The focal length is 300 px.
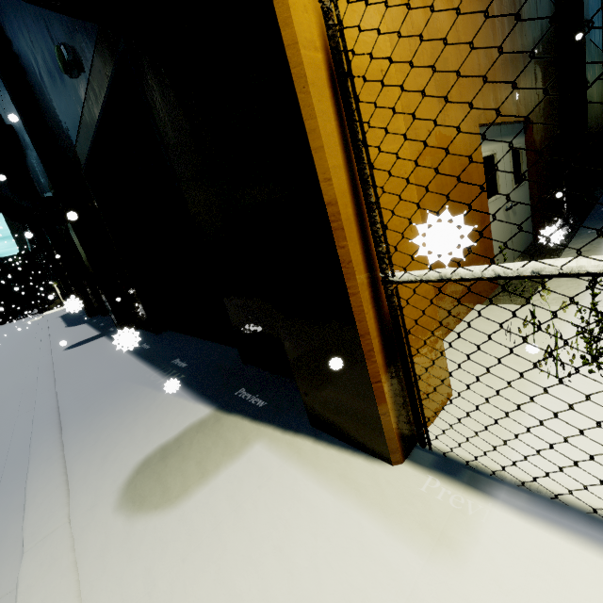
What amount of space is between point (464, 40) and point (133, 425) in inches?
263

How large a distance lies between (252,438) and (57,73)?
794cm

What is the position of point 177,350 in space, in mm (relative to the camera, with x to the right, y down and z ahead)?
(-2650, 1058, 6449)

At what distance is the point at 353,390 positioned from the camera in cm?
221

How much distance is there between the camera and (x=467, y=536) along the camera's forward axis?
1657mm

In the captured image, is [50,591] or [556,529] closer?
[556,529]

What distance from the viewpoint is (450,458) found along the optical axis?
7.02ft

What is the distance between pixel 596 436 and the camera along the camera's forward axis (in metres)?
1.98

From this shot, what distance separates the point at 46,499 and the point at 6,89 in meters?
10.6

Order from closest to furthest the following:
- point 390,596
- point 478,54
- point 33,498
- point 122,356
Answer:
point 390,596, point 33,498, point 478,54, point 122,356

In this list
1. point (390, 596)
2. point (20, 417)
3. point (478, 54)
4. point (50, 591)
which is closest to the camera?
point (390, 596)

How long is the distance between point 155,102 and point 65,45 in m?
3.06

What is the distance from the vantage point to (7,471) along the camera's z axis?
13.4ft

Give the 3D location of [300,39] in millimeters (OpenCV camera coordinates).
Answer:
(-7, -1333, 1531)

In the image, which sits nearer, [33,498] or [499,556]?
[499,556]

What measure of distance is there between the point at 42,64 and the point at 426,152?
27.3 feet

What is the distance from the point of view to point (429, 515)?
181 centimetres

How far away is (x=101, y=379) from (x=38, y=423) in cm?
138

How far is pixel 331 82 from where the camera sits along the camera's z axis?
5.51 ft

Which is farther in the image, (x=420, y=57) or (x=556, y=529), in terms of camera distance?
(x=420, y=57)

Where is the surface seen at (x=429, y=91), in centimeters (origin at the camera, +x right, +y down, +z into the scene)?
(144, -236, 339)

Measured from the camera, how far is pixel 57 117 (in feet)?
23.7

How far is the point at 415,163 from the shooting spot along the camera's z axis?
1.54 m
